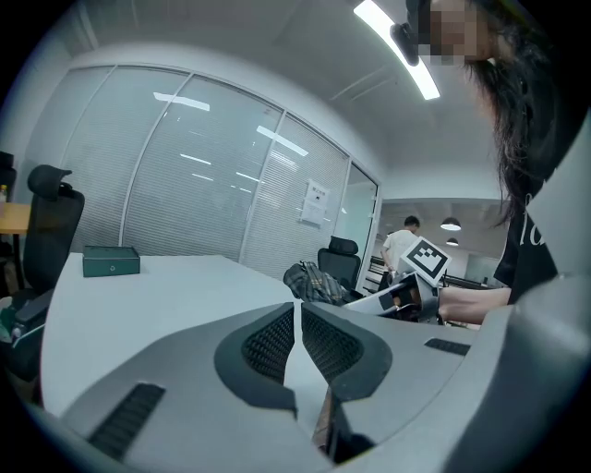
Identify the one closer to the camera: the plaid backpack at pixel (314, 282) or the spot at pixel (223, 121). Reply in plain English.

Of the plaid backpack at pixel (314, 282) and the spot at pixel (223, 121), the one in front from the camera's view is the plaid backpack at pixel (314, 282).

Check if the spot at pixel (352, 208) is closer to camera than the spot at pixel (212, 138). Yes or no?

no

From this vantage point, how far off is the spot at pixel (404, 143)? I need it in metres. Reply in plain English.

The spot at pixel (404, 143) sits 1.98 m from the camera.

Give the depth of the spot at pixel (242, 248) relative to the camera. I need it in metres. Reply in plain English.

The spot at pixel (242, 248) is at a depth of 1.18 m.

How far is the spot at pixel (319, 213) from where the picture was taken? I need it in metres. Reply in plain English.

The z-distance from the camera to the spot at pixel (319, 213) is 1.58 m.

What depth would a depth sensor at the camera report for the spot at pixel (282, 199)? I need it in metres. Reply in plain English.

The range from the camera to the spot at pixel (282, 199) is 1.33 m.

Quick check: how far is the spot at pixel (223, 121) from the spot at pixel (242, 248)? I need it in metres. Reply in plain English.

The estimated distance from the spot at pixel (242, 248) to the spot at pixel (223, 121) is 1.14 m.

